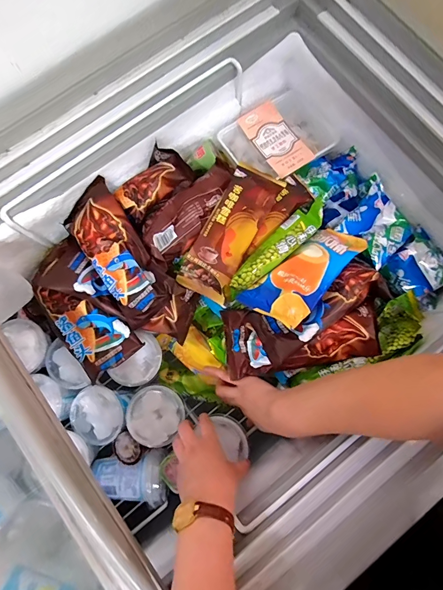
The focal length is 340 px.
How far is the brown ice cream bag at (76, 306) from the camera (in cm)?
50.5
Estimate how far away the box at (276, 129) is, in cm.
59.1
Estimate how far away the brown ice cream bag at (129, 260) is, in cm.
48.4
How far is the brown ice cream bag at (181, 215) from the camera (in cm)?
50.8
